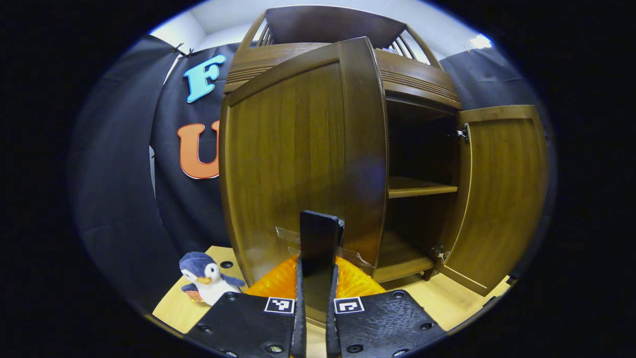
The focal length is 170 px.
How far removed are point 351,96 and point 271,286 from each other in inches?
7.07

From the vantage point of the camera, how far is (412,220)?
524 mm

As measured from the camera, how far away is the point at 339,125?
14.4 cm

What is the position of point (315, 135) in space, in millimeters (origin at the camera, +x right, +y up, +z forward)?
(-3, 50, 160)

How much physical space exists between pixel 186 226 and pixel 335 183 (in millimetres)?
846

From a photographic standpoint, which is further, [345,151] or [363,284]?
[345,151]

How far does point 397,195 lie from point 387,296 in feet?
0.84

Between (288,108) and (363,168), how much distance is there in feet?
0.38

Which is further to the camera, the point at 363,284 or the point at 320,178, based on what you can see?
the point at 320,178

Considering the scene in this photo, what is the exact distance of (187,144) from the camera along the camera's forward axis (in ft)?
1.83

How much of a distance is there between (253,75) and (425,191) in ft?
1.40

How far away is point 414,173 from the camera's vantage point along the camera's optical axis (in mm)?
504

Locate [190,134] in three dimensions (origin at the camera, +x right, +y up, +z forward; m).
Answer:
(-0.575, 0.235, 0.556)

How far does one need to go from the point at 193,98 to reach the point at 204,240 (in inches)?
31.53

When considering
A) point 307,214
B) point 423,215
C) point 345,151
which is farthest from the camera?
point 423,215

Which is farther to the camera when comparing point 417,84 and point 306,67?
point 417,84

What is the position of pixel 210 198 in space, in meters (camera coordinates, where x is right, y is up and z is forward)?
(-0.474, -0.093, 0.618)

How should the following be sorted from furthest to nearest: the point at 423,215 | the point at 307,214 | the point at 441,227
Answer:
the point at 423,215, the point at 441,227, the point at 307,214

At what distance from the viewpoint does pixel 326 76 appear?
0.462 feet

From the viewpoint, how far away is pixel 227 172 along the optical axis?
24.5 cm

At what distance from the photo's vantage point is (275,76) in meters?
0.17

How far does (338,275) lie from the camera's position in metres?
0.10

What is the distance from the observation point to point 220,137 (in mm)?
239
